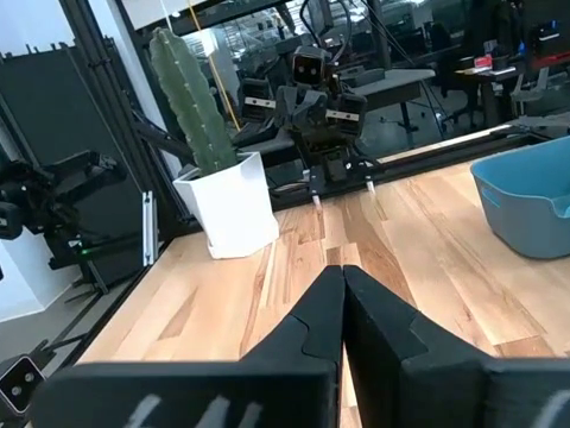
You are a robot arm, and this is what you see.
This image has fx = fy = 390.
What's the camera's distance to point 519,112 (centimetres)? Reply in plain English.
The estimated depth of point 519,112 from the camera is 321.3 centimetres.
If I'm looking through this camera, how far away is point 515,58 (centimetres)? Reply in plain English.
Point 515,58 has a depth from the camera of 216.1 centimetres.
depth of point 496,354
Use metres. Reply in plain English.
Measured from the camera, point 496,354 is 0.291 metres away.
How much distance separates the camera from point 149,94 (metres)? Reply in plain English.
In camera coordinates, point 149,94 has a depth of 3.468 metres.
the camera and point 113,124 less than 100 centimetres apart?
Yes.
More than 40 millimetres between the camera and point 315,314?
Yes.
